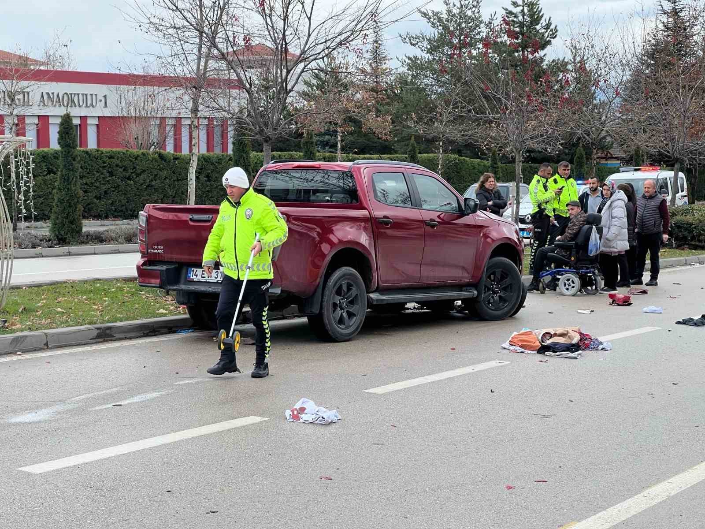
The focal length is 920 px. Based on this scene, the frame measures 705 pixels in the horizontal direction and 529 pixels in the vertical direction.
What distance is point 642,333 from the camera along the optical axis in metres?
10.6

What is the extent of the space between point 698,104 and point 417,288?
19.7 m

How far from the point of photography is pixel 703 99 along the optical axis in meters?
28.3

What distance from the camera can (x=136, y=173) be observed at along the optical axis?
30.0m

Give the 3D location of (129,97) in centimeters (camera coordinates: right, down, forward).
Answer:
(-1283, -961, 5294)

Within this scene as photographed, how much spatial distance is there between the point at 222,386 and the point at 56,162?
22.0 meters

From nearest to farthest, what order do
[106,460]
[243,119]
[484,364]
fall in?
[106,460]
[484,364]
[243,119]

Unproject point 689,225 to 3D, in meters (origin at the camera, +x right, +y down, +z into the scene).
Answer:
(8.68, -1.00, 23.72)

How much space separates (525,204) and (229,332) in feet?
68.3

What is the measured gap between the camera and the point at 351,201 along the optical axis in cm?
1024

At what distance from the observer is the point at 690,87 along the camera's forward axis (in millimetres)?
27609

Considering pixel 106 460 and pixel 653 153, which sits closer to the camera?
pixel 106 460

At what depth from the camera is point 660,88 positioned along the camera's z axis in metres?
28.8

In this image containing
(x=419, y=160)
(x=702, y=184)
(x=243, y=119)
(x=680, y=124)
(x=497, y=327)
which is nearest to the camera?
(x=497, y=327)

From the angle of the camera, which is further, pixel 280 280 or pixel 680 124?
pixel 680 124

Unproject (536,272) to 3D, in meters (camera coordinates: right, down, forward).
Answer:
(3.04, 0.13, 15.20)

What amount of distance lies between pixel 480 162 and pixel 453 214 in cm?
3294

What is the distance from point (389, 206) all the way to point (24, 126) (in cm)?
4034

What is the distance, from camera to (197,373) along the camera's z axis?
814cm

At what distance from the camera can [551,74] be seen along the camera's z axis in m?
33.3

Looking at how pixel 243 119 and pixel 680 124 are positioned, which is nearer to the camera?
pixel 243 119

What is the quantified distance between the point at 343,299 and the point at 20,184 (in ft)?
65.3

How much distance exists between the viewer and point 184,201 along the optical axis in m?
31.3
